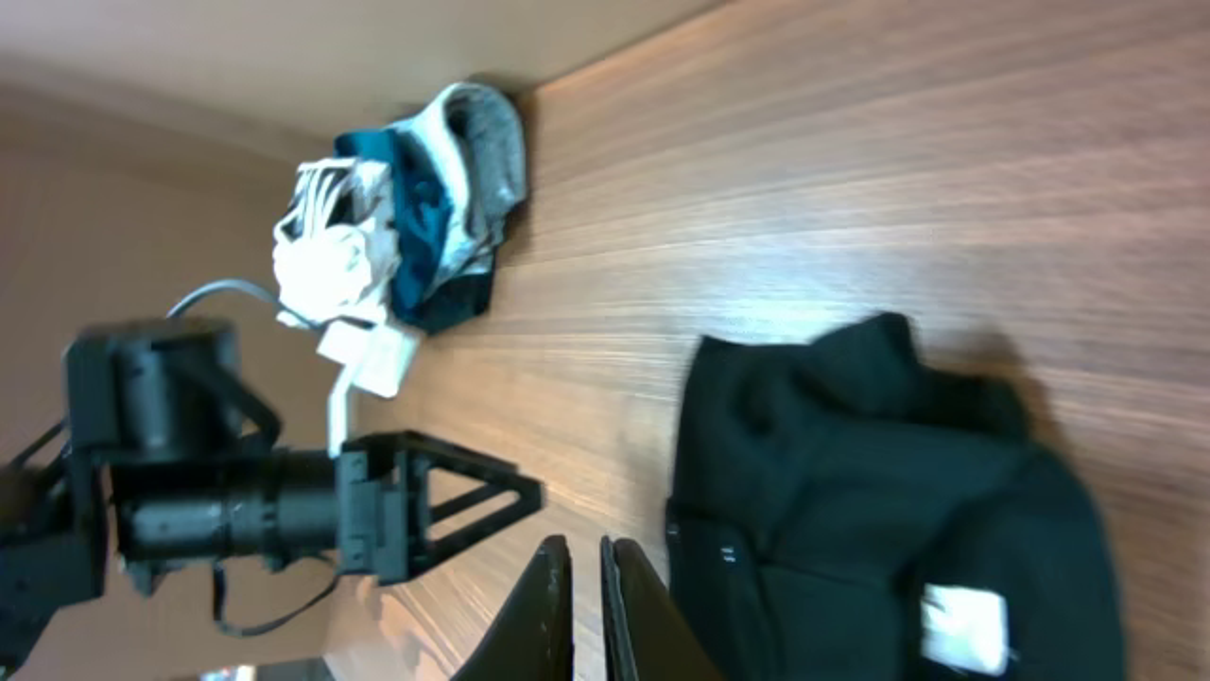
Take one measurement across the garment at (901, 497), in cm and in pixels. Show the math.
Real size ≈ 19.2 cm
Endpoints: (672, 497), (1088, 497)
Size in pixels = 1088 - 672 = 416 px
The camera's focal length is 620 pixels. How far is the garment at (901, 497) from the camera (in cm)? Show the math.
Depth = focal length · real size / size in pixels = 620 · 19.2 / 416 = 28.6 cm
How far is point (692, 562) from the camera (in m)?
0.34
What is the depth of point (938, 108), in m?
0.30
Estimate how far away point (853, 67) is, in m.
0.34
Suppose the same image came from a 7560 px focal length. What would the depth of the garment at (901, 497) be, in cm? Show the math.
Depth = focal length · real size / size in pixels = 7560 · 19.2 / 416 = 348.9 cm
